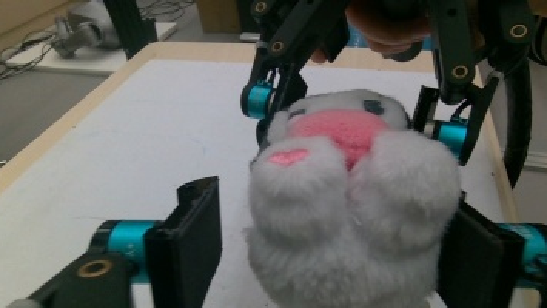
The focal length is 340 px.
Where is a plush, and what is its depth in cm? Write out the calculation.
Pixel: (355, 180)
Endpoints: (249, 184), (441, 236)
Apparent size = √((441 - 249)² + (236 - 184)²) = 199 px
Real size ≈ 4.4 cm
Depth = focal length × real size / apparent size = 340 × 4.4 / 199 = 7.5 cm
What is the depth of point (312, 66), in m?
0.507
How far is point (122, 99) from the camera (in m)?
0.483
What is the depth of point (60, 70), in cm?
200.2
